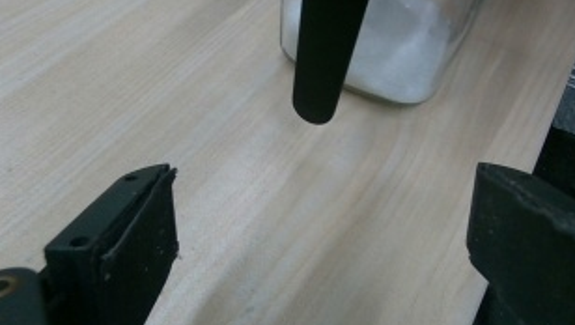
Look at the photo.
Operator: What's the 3D distance the spot at (430, 64) to the black lid seen at (329, 17)? Roughly is fine.
Robot: It comes to 0.06 m.
Operator: Give me the depth of the spot at (133, 282). Roughly is fine.
Robot: Its depth is about 0.08 m.
Operator: Depth to the black lid seen at (329, 17), please. Roughly is fine.
Robot: Maybe 0.11 m.
Operator: How far does the camera sit from the jar seen at (404, 36)? Roughly is fine.
Robot: Somewhere near 0.14 m.
Operator: What depth would a depth sensor at the camera report for the spot at (178, 122)? Roughly is fine.
Robot: The depth is 0.16 m.
Operator: What's the depth of the spot at (346, 14) in this frame? Roughly is fine.
Robot: About 0.11 m from the camera.
Operator: Order the spot at (430, 64) and the spot at (112, 286) by distance to the camera: which is closest?
Robot: The nearer one is the spot at (112, 286).
